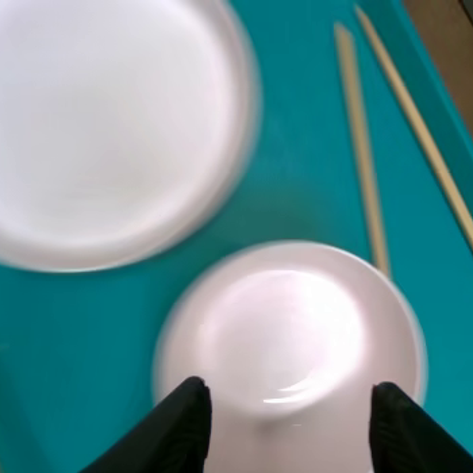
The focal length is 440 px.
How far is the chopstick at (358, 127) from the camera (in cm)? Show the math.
Real size ≈ 15.0 cm
Edges: (342, 26), (383, 273)
Size in pixels = √((383 - 342)² + (273 - 26)²) = 250 px
Distance from the camera = focal length × real size / size in pixels = 440 × 15.0 / 250 = 26.4 cm
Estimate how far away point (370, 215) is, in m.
0.256
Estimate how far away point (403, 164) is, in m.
0.262
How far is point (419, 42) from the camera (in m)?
0.256
